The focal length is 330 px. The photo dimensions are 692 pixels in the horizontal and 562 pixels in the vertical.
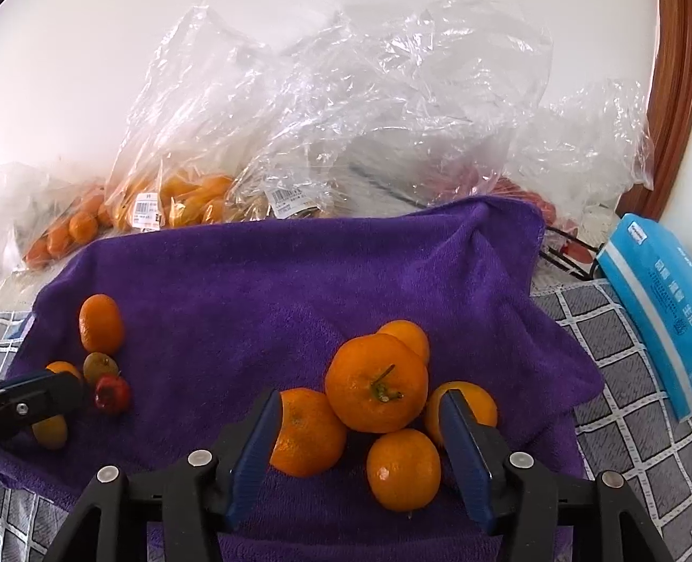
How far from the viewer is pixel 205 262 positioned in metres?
0.235

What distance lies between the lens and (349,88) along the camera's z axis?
0.210 metres

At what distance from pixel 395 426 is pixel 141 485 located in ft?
0.310

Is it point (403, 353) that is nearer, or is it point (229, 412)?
point (403, 353)

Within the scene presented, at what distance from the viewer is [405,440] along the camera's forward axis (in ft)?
0.389

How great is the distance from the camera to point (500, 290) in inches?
6.77

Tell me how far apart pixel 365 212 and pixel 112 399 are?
21.9 centimetres

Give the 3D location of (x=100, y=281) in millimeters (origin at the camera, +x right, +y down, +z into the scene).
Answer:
(-205, -5, 219)

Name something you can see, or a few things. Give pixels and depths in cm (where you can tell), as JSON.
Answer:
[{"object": "grey checked cloth", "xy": [649, 454]}, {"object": "brown kiwi", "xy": [100, 364], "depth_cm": 15.6}, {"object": "blue tissue pack", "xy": [674, 310]}, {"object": "purple towel", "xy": [275, 288], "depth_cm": 22.3}, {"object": "small red fruit", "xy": [111, 394], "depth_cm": 14.4}]

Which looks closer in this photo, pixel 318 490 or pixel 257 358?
pixel 318 490

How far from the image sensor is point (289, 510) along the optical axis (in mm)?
119

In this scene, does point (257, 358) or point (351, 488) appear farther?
point (257, 358)

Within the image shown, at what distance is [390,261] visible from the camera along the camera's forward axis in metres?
0.231

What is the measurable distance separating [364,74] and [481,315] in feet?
0.585

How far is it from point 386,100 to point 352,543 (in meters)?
0.259

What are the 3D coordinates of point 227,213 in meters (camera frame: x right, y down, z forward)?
(-0.097, -0.057, 0.255)

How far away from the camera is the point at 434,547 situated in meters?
0.083

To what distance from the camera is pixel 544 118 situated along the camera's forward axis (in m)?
0.290
